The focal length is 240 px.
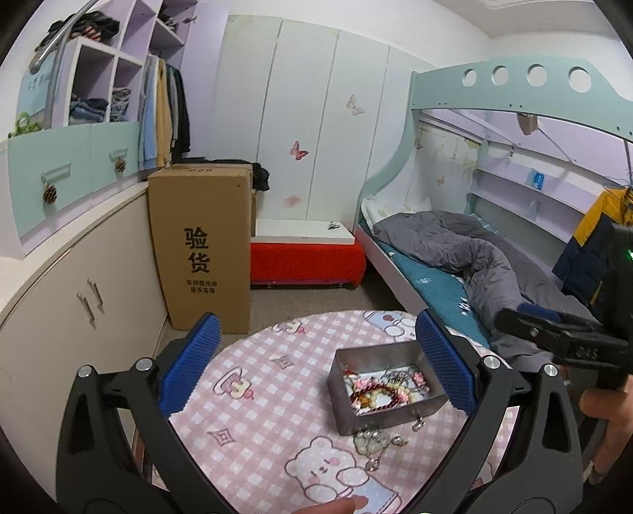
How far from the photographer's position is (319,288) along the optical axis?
1676 millimetres

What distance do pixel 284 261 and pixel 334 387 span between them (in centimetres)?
122.5

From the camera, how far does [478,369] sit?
0.204 ft

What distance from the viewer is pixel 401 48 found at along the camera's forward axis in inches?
51.65

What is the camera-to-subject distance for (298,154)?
5.086 feet

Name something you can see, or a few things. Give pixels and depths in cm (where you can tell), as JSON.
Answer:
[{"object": "cream cabinet", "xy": [79, 301]}, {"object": "pale silver necklace", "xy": [376, 441]}, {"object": "grey duvet", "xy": [467, 245], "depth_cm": 110.5}, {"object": "red bench", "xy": [307, 259], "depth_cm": 148.8}, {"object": "open grey metal tin", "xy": [344, 392], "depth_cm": 21.9}, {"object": "pink checked cloth", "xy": [257, 380], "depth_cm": 27.7}]

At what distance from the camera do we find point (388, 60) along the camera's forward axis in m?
1.340

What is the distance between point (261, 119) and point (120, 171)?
0.964 m

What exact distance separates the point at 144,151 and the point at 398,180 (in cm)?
167.5

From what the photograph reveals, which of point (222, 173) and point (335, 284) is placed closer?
point (222, 173)

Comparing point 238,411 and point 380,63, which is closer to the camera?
point 238,411

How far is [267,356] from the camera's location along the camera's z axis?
0.316 meters

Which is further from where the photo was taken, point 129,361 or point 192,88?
point 192,88

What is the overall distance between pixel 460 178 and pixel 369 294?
4.361 ft

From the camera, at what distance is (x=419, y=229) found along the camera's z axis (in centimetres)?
148.0

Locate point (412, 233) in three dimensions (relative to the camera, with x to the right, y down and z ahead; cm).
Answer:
(57.8, -6.3, 142.2)

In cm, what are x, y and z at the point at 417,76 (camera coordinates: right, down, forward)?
(71.9, -122.4, 136.3)

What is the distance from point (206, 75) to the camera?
3.633 ft
